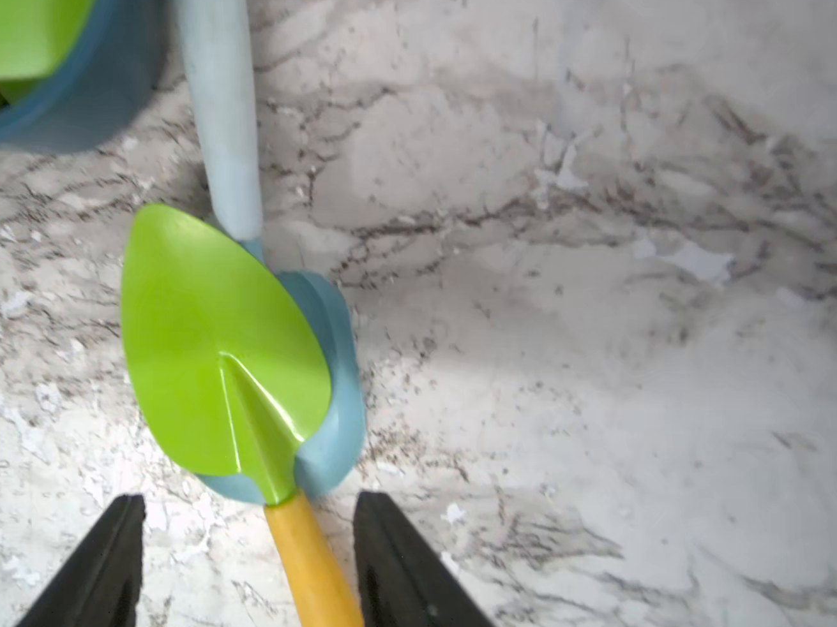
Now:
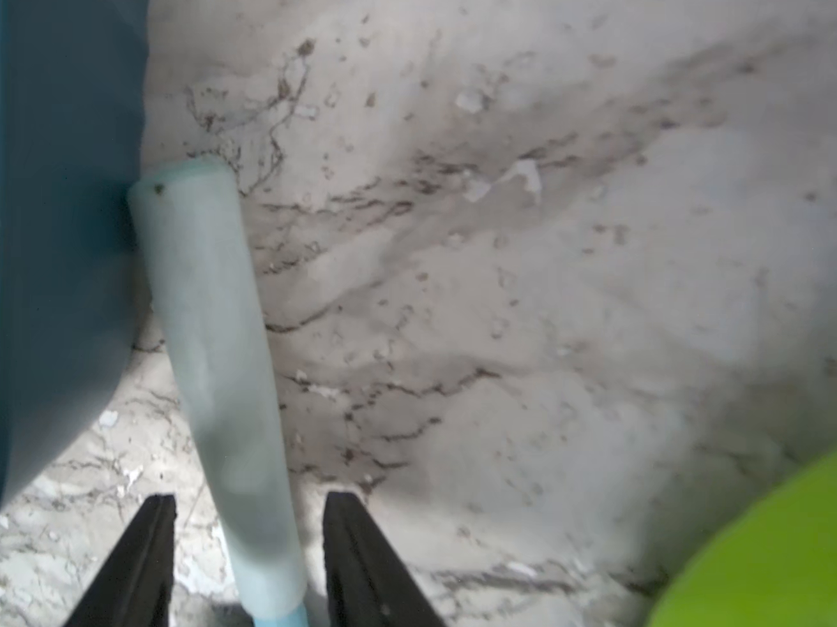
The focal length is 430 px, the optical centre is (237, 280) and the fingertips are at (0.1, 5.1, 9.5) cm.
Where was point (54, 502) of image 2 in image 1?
[81, 215]
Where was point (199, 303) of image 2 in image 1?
out of view
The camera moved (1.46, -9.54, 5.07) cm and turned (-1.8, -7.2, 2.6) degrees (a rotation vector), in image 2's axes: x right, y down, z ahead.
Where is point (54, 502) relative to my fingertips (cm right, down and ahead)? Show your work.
Same point in image 1: (81, 215)
Lens distortion: small
Without the rotation = (81, 215) rotated by (1.8, 7.2, -2.6) degrees = (136, 209)
Disparity in y = 209 − 502 = -293 px
Pixels from centre = 209 − 280 = -71 px
Depth = (focal length × move down − pixels from centre × move ahead) / disparity = (430 × (-9.54) − (-71) × 5.07) / (-293) = (-4102.2 − (-359.97)) / (-293) = -3742.23 / (-293) = 12.8 cm
Right of the camera ≈ -5.5 cm
Down from the camera ≈ 6.2 cm
Offset = (right, down, depth) − fingertips = (-5.5, 6.2, 12.8) − (0.1, 5.1, 9.5) = (-5.6, 1.1, 3.3) cm
Is that point where the fingertips would close? no
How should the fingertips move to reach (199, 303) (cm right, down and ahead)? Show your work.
Same point in image 1: out of view, so can't triangulate
Depth by eye ≈ 9.1 cm
Right of the camera = (x − centre x) × depth / focal length = (199 − 237) × 9.1 / 430 = -0.8 cm
Down from the camera = (y − centre y) × depth / focal length = (303 − 280) × 9.1 / 430 = 0.5 cm
Offset = (right, down, depth) − fingertips = (-0.8, 0.5, 9.1) − (0.1, 5.1, 9.5) = (-0.9, -4.6, -0.4) cm
Is that point where the fingertips would close? no
